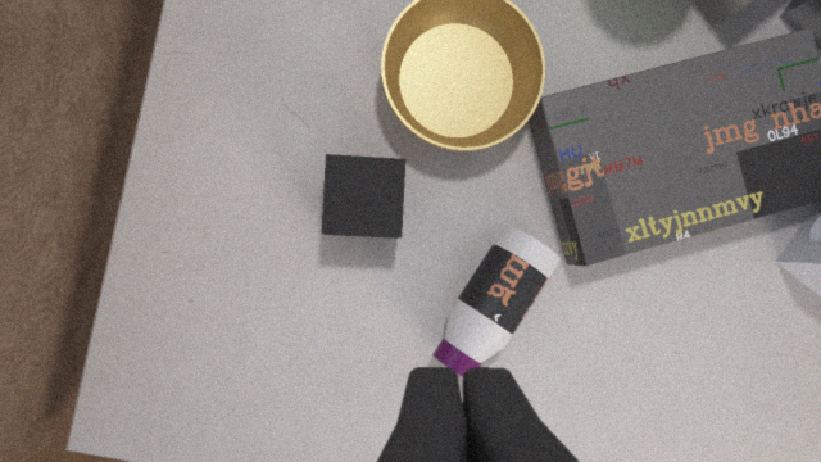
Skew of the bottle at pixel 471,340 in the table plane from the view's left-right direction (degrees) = 56 degrees
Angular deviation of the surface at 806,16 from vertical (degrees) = 0 degrees
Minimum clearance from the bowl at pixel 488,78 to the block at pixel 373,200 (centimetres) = 2 centimetres
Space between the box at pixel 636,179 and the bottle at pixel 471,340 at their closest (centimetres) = 1 centimetre
